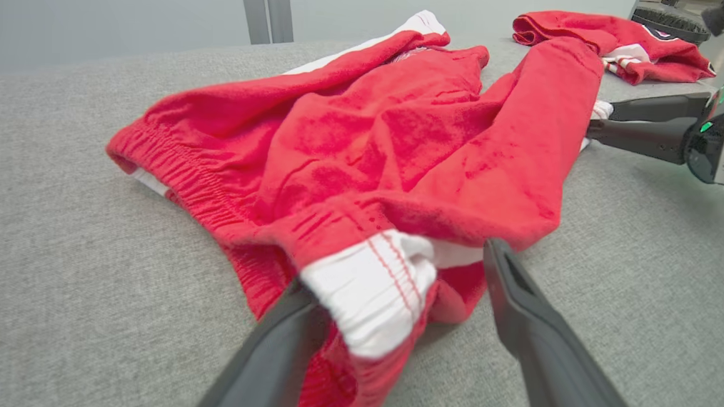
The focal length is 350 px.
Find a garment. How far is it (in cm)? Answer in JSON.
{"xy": [645, 54], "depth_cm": 38.7}
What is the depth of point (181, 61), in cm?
28.8
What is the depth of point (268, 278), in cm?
13.7
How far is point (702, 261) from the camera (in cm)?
19.7
